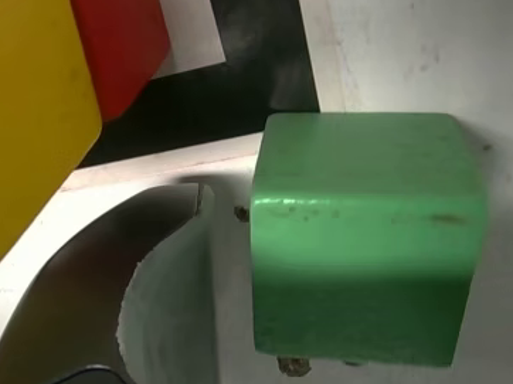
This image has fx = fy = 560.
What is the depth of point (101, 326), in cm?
8.1
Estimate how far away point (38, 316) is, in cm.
8.5
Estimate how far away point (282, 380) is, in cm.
18.0
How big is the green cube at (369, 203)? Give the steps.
Actual size: about 5.3 cm
Endpoints: (369, 114), (369, 360)
Size in the image = 360 - 114 = 246 px
